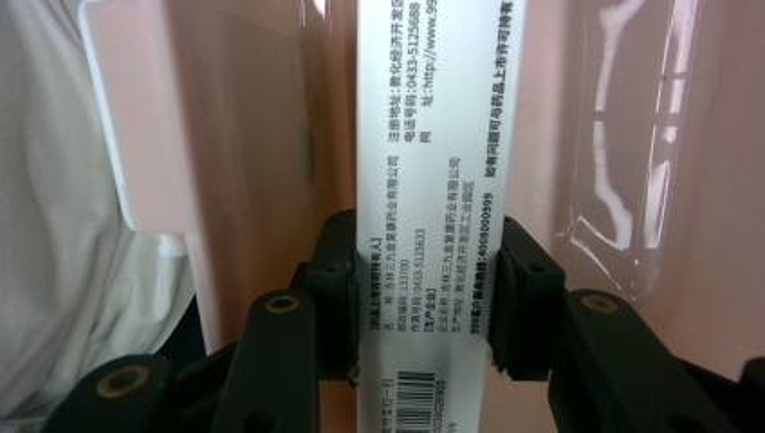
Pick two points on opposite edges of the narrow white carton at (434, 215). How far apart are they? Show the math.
Real span ≈ 2.9 cm
Edge pixels: (358, 215), (502, 215)
Apparent span = 502 − 358 = 144 px
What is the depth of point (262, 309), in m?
0.068
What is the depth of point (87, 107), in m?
0.188
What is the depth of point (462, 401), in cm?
9.5
